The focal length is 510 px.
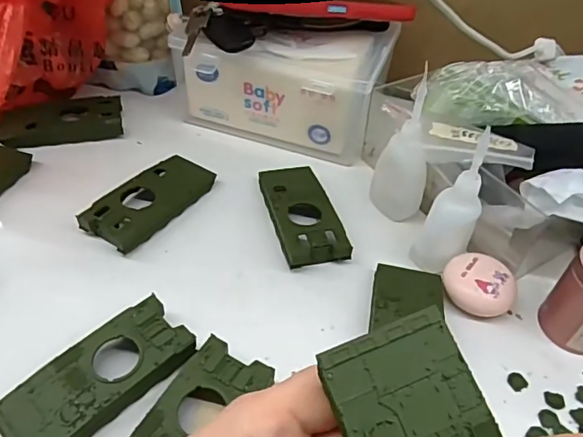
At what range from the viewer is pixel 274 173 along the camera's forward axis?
429 millimetres

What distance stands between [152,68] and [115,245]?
0.723ft

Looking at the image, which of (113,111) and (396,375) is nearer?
(396,375)

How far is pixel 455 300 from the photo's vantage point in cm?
34.4

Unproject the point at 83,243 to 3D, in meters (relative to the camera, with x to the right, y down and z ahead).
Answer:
(-0.152, 0.018, 0.373)

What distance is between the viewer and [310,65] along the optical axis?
1.399 feet

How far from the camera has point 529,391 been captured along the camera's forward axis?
0.312 meters

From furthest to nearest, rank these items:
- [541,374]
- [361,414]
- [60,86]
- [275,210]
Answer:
[60,86], [275,210], [541,374], [361,414]

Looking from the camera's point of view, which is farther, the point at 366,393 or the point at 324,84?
the point at 324,84

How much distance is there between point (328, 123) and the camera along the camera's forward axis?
1.450 feet

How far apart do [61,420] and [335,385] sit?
0.577 feet

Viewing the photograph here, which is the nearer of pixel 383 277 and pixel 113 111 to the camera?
pixel 383 277

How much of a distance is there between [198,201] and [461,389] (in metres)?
0.286

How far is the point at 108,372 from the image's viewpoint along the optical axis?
300 mm

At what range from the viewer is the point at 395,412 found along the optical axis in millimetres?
162

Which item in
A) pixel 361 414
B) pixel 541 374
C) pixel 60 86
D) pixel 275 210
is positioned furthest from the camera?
pixel 60 86

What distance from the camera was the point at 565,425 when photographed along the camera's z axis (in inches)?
11.78

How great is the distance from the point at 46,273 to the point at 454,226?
0.935ft

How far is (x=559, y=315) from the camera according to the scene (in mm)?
334

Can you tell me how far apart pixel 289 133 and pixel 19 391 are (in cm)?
29.0

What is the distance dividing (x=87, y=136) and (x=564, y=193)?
386 millimetres

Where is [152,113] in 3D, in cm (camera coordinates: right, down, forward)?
(-13.6, -10.2, 49.9)

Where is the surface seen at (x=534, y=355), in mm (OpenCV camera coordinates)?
(158, 89, 332)
